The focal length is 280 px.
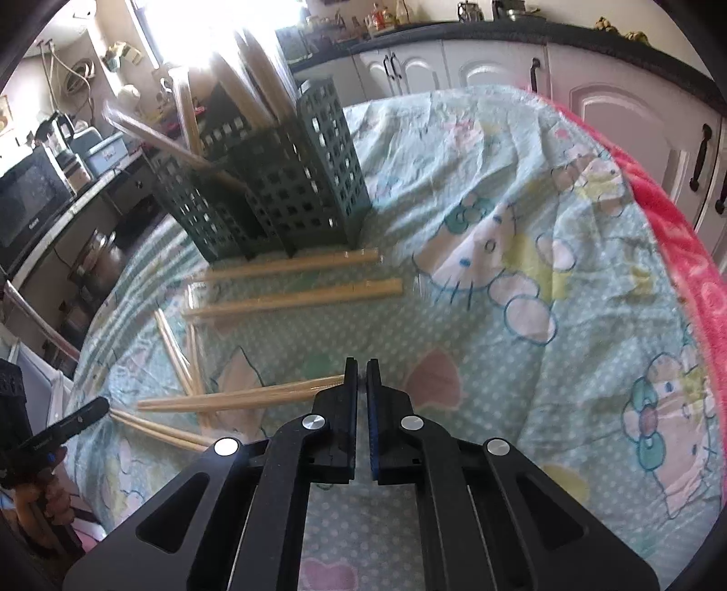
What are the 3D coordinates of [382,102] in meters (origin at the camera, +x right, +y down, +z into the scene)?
(0.043, -0.389, 0.455)

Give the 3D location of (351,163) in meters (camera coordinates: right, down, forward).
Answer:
(-0.007, -0.106, 0.200)

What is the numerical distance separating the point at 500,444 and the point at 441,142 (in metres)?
0.315

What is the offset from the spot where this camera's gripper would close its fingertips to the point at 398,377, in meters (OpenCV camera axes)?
(0.017, 0.003, 0.006)

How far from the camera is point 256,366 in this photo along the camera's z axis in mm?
165

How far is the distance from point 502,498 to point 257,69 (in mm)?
188

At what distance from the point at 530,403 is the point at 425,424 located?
0.066 meters

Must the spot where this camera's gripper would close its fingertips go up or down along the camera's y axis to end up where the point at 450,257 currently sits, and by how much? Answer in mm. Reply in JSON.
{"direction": "up", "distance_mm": 62}

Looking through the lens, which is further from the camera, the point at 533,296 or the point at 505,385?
the point at 533,296

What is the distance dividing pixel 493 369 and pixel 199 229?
0.266 m

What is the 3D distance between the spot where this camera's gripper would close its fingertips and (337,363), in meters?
0.026

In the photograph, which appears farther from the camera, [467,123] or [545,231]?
[467,123]

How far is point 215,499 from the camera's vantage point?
0.146ft

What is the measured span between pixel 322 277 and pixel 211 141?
19.0 cm

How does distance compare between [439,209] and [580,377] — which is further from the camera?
[439,209]

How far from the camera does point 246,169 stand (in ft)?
0.543

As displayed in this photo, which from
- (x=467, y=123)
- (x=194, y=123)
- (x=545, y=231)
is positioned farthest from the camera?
(x=467, y=123)

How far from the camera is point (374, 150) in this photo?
0.309 meters

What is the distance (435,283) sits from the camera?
163 mm

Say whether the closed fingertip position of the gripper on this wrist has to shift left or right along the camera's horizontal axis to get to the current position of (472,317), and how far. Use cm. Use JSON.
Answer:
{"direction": "right", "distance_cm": 5.9}

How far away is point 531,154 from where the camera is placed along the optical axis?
0.703 feet

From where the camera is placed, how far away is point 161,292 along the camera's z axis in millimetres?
265

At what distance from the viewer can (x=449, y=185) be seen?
221 millimetres

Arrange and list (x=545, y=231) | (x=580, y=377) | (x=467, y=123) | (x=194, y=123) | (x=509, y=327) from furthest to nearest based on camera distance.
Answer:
(x=467, y=123), (x=194, y=123), (x=545, y=231), (x=509, y=327), (x=580, y=377)

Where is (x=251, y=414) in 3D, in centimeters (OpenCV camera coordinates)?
(-6.4, 6.7, 14.4)

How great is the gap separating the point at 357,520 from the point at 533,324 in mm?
130

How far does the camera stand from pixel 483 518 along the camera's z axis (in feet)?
0.166
